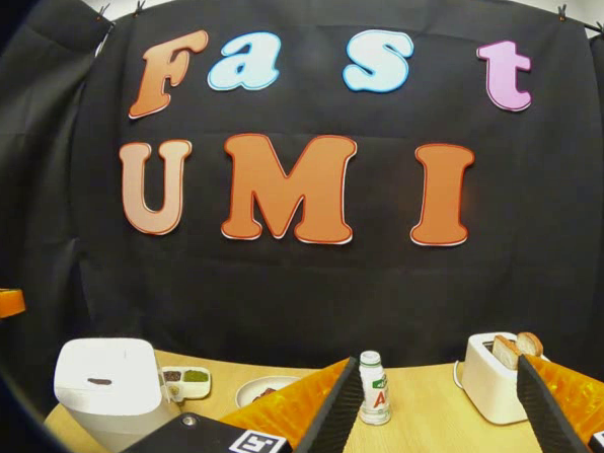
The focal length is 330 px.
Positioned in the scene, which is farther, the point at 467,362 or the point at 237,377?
the point at 237,377

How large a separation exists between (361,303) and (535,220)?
578 mm

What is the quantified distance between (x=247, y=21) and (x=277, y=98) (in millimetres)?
373

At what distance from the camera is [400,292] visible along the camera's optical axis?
82.5 cm

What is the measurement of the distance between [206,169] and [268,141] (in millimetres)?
206

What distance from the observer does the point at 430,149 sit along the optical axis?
0.790m

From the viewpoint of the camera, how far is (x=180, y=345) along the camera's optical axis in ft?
3.160

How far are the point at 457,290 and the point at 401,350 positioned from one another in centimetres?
25.6

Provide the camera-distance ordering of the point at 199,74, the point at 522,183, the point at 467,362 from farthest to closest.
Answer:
1. the point at 199,74
2. the point at 522,183
3. the point at 467,362

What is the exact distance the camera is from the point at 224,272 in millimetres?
912

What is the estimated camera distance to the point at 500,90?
0.764 m

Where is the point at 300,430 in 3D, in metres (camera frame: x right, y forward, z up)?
(-0.009, 0.088, -0.074)

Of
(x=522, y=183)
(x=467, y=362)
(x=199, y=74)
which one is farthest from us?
(x=199, y=74)

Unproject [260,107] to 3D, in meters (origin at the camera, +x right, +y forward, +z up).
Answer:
(-0.140, 0.868, 0.367)

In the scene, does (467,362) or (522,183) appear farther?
(522,183)

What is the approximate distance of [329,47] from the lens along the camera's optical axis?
0.821 metres

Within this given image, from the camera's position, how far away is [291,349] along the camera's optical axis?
88.9 cm

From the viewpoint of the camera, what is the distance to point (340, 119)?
0.823 metres

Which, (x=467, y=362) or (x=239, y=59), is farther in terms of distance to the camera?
(x=239, y=59)

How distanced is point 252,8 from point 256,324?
1118mm

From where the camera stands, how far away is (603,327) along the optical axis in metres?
0.607

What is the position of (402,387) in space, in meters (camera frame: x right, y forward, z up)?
(0.199, 0.652, -0.433)

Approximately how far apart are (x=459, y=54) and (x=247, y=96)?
0.652 m
